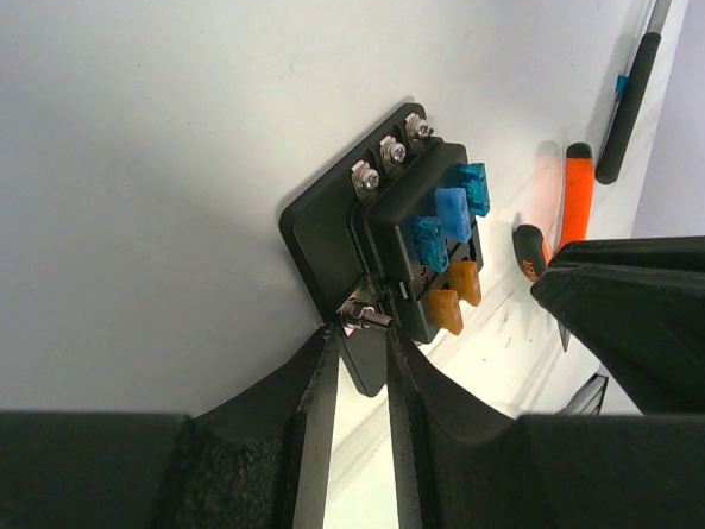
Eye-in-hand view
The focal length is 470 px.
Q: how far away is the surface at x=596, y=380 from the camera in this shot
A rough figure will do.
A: 58 cm
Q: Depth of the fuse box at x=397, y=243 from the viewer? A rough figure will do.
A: 14 cm
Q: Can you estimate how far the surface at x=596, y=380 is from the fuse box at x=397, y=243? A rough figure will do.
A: 55 cm
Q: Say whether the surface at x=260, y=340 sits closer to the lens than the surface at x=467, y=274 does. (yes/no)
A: Yes
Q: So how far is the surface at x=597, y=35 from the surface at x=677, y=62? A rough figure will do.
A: 37 cm
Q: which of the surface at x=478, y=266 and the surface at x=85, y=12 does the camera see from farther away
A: The surface at x=478, y=266
